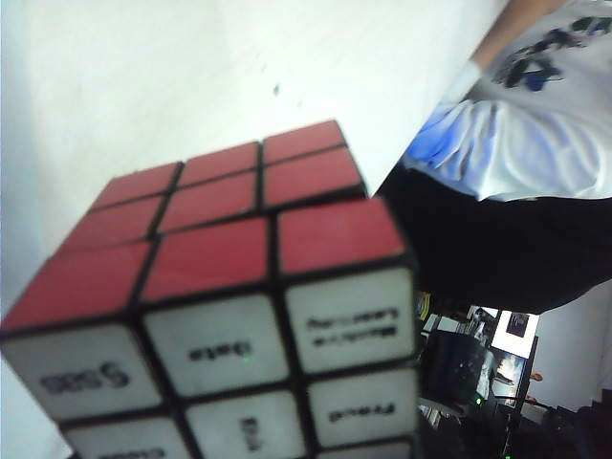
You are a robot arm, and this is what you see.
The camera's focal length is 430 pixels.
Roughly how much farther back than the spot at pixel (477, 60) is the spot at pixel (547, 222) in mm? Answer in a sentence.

My estimate is 166 millimeters.

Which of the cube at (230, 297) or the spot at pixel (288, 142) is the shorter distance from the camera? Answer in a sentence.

The cube at (230, 297) is nearer.

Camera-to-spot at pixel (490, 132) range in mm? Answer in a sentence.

I'd say 620 millimeters.

